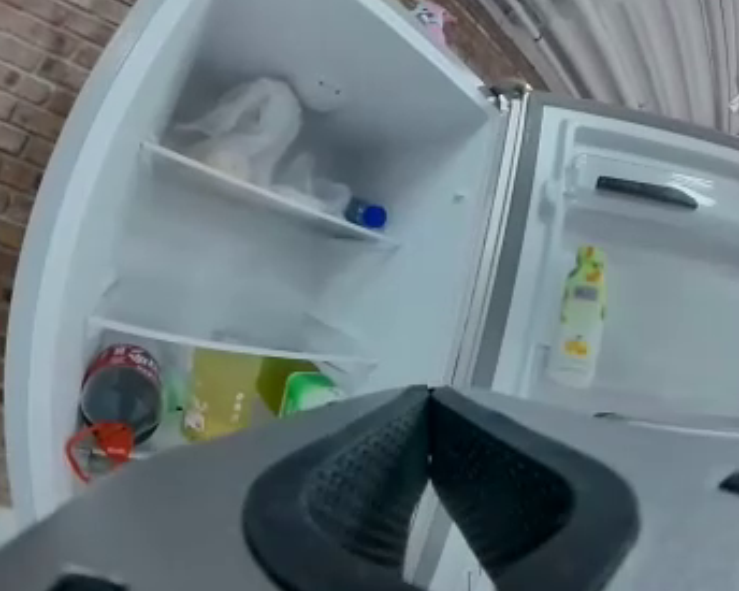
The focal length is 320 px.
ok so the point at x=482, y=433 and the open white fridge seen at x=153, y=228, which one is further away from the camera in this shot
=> The open white fridge seen at x=153, y=228.
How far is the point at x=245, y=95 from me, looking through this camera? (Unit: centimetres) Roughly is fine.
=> ~44 centimetres.
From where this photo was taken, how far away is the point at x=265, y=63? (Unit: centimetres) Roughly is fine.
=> ~43 centimetres.
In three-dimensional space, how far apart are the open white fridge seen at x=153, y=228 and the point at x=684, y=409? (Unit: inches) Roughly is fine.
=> ~35 inches.
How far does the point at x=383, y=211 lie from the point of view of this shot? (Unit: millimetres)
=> ~574 millimetres.
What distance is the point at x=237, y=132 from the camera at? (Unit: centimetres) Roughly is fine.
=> ~48 centimetres.
